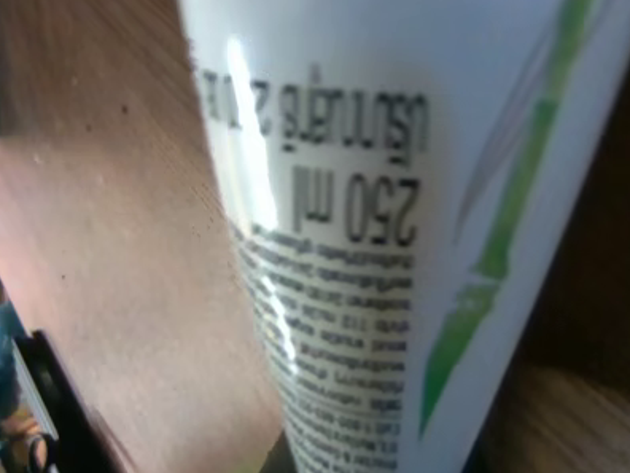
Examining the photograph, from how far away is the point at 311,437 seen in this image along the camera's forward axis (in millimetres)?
69

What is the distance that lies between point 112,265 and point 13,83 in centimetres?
14.5

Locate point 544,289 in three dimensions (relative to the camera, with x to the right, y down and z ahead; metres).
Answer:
(0.041, 0.009, 0.088)

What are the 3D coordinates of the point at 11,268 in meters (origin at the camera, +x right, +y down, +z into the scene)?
(-0.268, 0.028, 0.495)

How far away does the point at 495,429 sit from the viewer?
10.5 centimetres

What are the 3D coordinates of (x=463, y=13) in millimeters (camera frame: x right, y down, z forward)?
(14, -21, 47)

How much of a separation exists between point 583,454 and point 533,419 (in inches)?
0.41

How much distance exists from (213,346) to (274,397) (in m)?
0.04

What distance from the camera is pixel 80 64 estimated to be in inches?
9.32

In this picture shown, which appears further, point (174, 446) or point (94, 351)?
point (94, 351)

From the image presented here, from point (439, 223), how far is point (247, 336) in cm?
13.5

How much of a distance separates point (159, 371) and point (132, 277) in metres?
0.05

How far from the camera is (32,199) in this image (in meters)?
0.37

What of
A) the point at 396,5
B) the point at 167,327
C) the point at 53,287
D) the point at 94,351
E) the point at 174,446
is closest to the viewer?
the point at 396,5

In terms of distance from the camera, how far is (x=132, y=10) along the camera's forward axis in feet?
0.60

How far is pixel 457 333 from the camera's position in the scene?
0.06 m

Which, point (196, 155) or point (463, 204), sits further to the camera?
point (196, 155)

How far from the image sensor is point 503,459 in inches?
4.16

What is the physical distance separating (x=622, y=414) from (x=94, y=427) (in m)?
0.40

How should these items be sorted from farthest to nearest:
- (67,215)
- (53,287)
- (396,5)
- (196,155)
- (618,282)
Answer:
(53,287), (67,215), (196,155), (618,282), (396,5)

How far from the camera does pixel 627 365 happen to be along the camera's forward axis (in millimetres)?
79

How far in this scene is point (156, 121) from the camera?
0.19 metres

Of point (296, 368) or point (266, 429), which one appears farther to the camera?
point (266, 429)
